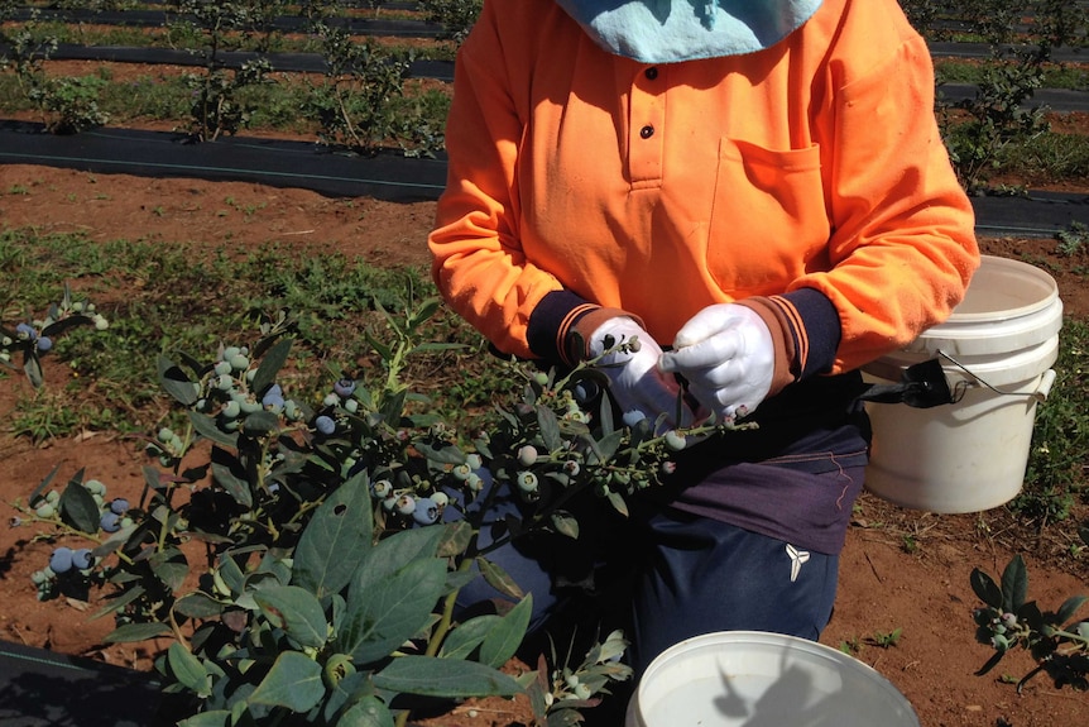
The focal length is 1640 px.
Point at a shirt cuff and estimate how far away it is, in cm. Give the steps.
Pixel: (566, 326)
Endpoints: (527, 342), (625, 311)
Span in pixels = sqrt((625 - 527)^2 + (342 - 311)^2) = 103 px
Real span ≈ 11.3 cm
Depth = focal length * real span / span in pixels = 1640 * 11.3 / 103 = 179.9 cm
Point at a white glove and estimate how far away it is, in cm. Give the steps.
Pixel: (724, 359)
Endpoints: (704, 309), (748, 412)
Span in pixels = sqrt((748 - 704)^2 + (412 - 309)^2) = 112 px
Real span ≈ 11.4 cm
Depth = focal length * real span / span in pixels = 1640 * 11.4 / 112 = 166.9 cm
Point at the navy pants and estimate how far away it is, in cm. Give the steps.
Pixel: (663, 579)
Endpoints: (470, 583), (834, 587)
Span in pixels = sqrt((834 - 470)^2 + (587 - 583)^2) = 364 px
Real span ≈ 41.2 cm
Depth = focal length * real span / span in pixels = 1640 * 41.2 / 364 = 185.6 cm
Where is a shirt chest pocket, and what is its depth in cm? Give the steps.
Pixel: (766, 218)
Endpoints: (754, 293), (776, 151)
Span in pixels = sqrt((776 - 754)^2 + (293 - 151)^2) = 144 px
Real span ≈ 15.4 cm
Depth = focal length * real span / span in pixels = 1640 * 15.4 / 144 = 175.4 cm
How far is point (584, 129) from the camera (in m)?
1.776
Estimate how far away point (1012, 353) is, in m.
2.015
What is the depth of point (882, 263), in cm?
172.2
